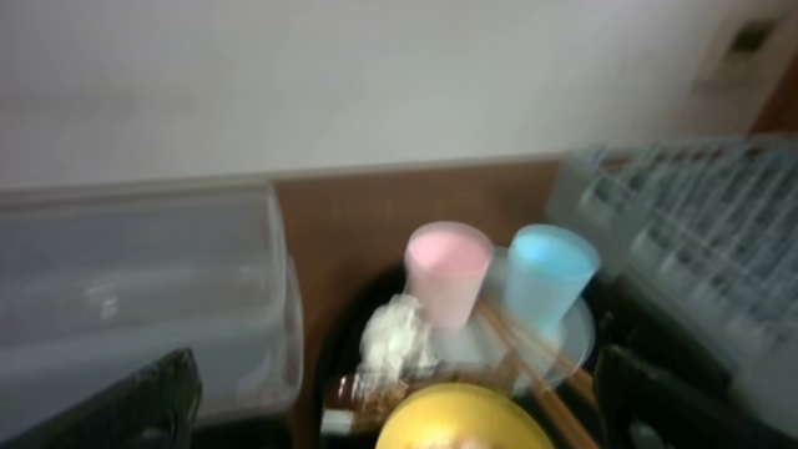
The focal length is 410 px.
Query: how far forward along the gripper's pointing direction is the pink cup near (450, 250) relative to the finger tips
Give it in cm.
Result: About 28.3 cm.
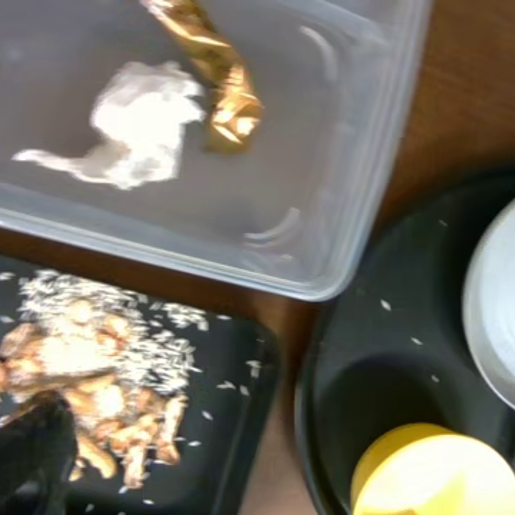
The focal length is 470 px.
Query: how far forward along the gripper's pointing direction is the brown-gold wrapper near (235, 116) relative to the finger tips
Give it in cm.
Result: About 22.4 cm.
